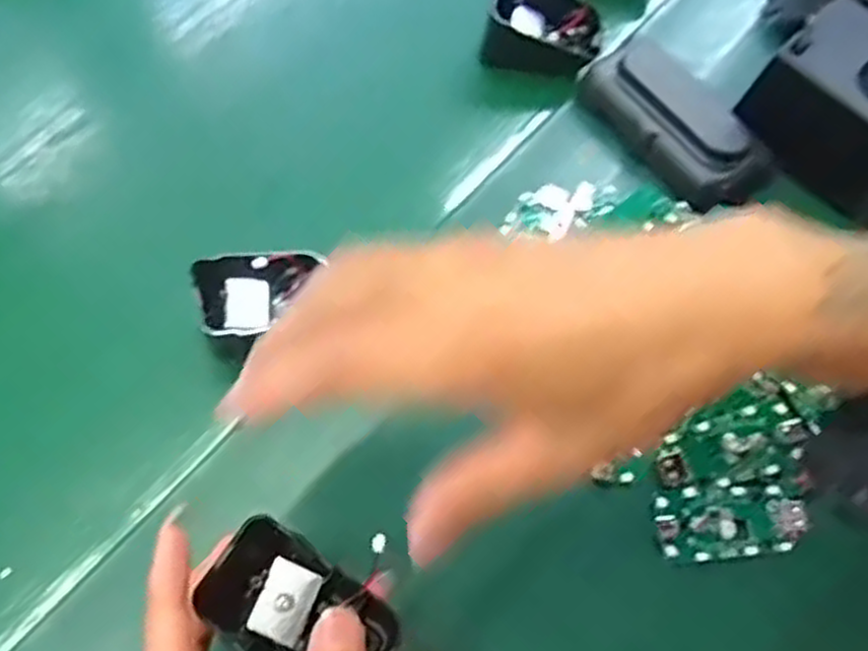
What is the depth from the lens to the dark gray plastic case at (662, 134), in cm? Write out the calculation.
Edge pixels: (605, 55), (747, 200)
Actual span across the line of sight: about 11.0 cm
Span in pixels = sqrt((747 - 605)^2 + (200 - 55)^2) = 203 px
Focal length: about 780 px
Distance = focal length * actual span / span in pixels = 780 * 11.0 / 203 = 42.3 cm
